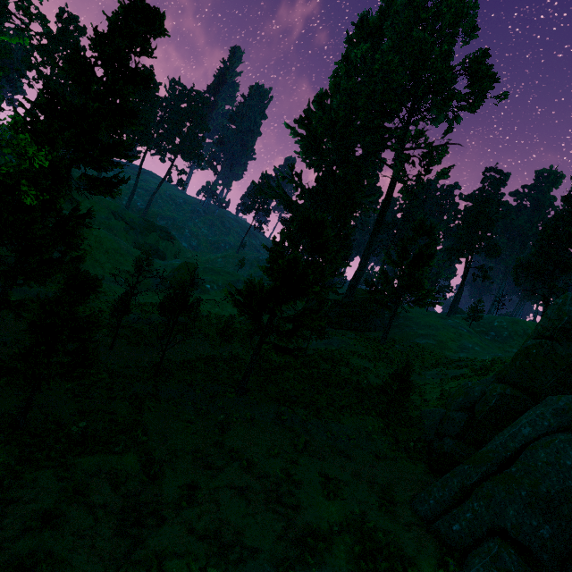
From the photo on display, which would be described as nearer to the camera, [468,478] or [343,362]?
[468,478]

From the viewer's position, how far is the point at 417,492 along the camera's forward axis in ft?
40.0

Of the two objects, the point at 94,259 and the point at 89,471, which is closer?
the point at 89,471

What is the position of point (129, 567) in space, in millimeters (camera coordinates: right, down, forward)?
(-3809, 6826, 6945)

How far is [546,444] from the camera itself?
10.1 meters

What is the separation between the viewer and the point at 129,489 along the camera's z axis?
30.9 ft

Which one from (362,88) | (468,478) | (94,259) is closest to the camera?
(468,478)

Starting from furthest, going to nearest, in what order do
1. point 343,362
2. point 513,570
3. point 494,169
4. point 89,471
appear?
1. point 494,169
2. point 343,362
3. point 89,471
4. point 513,570

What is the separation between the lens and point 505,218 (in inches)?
2450

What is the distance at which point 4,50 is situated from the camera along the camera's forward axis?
143 ft

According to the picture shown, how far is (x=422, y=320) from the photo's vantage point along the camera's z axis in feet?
151

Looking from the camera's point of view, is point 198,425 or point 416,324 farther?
point 416,324

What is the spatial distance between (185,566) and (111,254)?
49.5 meters

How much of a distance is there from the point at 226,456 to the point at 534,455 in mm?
11278

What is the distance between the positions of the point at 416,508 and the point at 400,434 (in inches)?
188

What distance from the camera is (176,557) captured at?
23.7ft

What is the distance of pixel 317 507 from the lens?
32.3 feet

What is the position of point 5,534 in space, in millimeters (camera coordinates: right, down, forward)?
(-6827, 6043, 6969)

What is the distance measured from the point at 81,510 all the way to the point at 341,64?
64.2m

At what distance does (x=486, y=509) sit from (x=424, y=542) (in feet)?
7.83

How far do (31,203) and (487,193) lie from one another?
79861mm

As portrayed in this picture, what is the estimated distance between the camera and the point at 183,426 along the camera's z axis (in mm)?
13484

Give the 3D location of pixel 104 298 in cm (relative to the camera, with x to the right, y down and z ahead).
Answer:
(-2034, 145, 3198)
